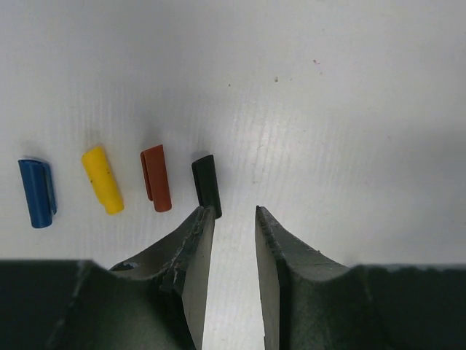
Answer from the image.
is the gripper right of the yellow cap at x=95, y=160 yep
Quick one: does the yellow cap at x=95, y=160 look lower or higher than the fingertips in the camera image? higher
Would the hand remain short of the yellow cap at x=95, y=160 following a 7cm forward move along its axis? nope
